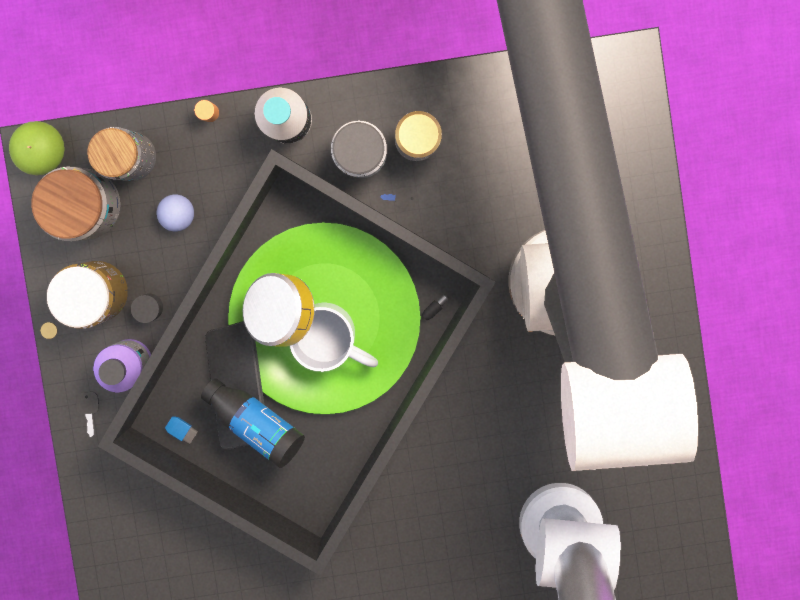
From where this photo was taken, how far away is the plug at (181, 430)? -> The scene depth at the plug at (181, 430) is 1.77 metres.
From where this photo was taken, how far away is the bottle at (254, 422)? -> The photo places the bottle at (254, 422) at a depth of 1.67 metres.
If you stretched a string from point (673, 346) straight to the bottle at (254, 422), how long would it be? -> Between point (673, 346) and the bottle at (254, 422), the distance is 0.53 metres.
